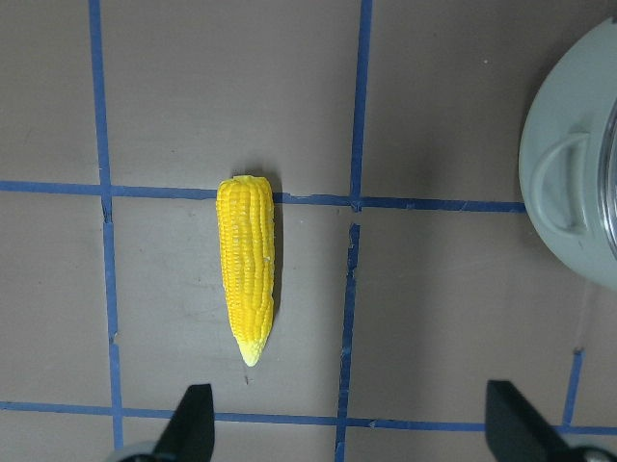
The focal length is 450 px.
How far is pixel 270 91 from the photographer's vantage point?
1.334 feet

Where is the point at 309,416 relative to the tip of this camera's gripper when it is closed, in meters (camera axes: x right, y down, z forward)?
(-0.014, 0.139, 0.317)

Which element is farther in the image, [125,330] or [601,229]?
[125,330]

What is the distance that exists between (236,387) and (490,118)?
0.366m

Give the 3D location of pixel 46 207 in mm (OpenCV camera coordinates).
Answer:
(-256, -25, 432)

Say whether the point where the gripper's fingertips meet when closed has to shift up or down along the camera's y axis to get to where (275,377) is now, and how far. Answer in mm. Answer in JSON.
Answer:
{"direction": "down", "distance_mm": 95}

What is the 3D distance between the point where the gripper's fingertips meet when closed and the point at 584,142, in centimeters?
26.2

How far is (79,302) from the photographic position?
1.484 ft

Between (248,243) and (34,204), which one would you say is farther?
(34,204)

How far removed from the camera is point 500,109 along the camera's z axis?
407 mm

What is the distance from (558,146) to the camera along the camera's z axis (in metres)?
0.316

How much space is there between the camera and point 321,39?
396mm

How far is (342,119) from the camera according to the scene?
1.349 ft

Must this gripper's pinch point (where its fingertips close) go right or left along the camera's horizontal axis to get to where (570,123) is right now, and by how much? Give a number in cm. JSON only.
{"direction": "right", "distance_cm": 17.8}

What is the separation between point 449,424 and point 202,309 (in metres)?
0.289

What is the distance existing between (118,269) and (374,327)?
10.37 inches

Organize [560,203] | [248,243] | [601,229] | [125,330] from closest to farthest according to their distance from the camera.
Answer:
[601,229], [560,203], [248,243], [125,330]

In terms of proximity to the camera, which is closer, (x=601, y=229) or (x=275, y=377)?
(x=601, y=229)

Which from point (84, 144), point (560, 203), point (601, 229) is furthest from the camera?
point (84, 144)

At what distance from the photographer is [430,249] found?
0.436 metres

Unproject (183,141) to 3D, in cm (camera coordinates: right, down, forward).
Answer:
(-11.9, -8.6, 41.7)

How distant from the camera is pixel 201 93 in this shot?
0.407m

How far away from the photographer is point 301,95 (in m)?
0.407

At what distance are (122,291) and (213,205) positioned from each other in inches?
5.09

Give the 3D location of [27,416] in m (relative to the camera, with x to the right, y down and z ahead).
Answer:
(-0.307, 0.199, 0.481)

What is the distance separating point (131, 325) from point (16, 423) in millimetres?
178

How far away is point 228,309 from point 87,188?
179 mm
